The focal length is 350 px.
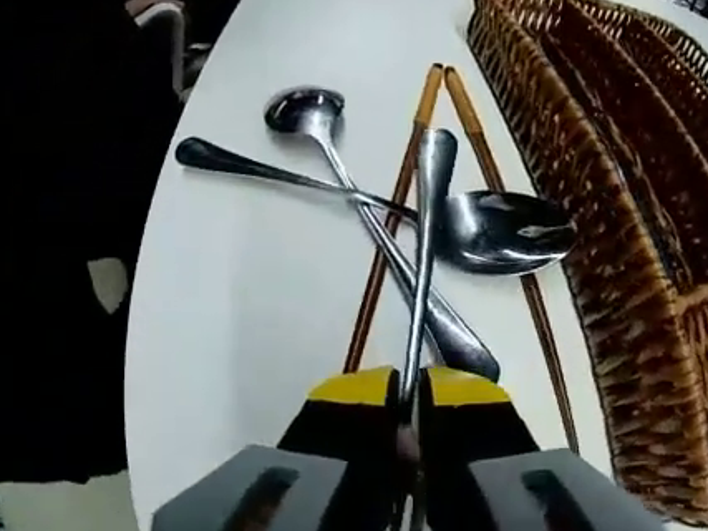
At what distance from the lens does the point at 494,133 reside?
0.179m

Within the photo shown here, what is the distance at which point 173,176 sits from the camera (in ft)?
0.584

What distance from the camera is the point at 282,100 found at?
183mm

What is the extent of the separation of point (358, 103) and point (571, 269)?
0.150 meters

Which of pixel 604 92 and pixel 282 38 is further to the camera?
pixel 282 38

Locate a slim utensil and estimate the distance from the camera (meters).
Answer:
(426, 239), 0.142 meters

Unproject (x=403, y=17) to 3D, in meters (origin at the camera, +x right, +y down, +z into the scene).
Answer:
(0.037, -0.209, 0.241)

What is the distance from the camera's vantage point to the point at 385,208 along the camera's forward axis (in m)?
0.156

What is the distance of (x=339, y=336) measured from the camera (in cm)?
13.8

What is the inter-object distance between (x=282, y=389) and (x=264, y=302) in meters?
0.037

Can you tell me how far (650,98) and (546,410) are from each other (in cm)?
18.4

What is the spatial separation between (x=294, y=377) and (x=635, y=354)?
12.9 cm

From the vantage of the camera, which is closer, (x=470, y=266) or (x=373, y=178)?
(x=470, y=266)

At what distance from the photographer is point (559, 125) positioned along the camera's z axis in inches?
5.02

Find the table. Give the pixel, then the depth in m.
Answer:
(236, 239), 0.159 m

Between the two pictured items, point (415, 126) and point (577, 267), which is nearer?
point (577, 267)

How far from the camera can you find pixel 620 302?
10.2 centimetres

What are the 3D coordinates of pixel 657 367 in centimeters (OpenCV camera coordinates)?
(9.9, 4.0, 8.2)

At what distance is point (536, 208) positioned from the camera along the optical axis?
0.445 ft
